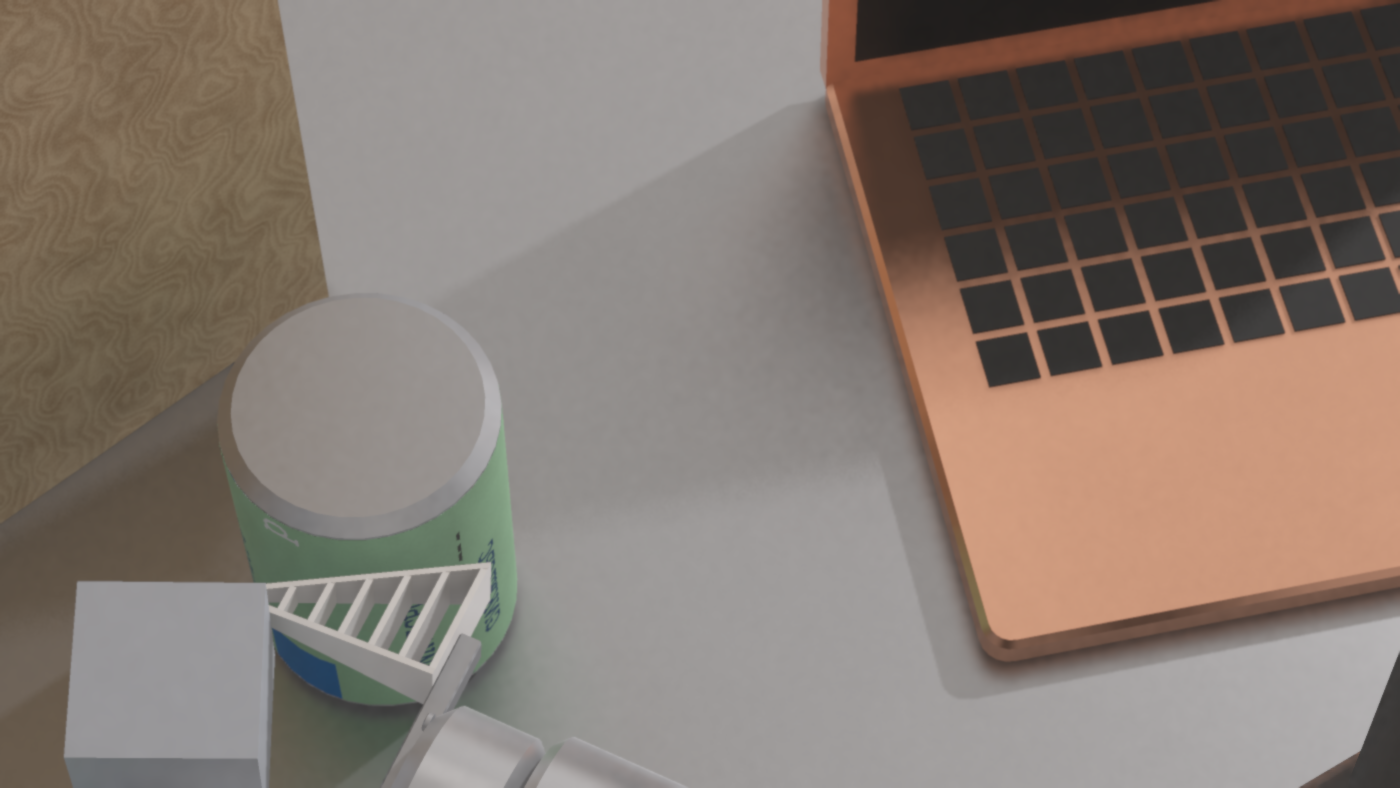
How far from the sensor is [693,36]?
3.328 feet

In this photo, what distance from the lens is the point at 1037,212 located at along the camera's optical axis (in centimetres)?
96.6

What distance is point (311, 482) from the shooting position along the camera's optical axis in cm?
80.5

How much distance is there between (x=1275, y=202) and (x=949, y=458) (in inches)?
5.42

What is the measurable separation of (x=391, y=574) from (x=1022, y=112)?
30.2 centimetres

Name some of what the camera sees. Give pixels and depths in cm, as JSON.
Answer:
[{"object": "block", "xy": [170, 686], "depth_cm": 74.8}]

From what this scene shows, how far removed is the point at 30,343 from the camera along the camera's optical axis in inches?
34.13

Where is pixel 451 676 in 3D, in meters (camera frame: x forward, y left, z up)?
(0.773, 0.061, -0.069)

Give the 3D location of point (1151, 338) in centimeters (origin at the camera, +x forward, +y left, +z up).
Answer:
(94.3, -13.5, 1.7)

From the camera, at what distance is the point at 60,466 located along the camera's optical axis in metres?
0.92

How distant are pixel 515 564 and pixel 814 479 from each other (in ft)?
0.32

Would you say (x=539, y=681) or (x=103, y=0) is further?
(x=539, y=681)

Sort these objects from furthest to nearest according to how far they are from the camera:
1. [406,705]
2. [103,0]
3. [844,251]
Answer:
[844,251], [406,705], [103,0]

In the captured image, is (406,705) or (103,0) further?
(406,705)

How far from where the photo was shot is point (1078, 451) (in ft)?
3.03

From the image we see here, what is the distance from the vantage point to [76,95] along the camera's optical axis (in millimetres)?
803

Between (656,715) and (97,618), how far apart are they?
19.6 centimetres

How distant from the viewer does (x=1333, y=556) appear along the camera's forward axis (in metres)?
0.91
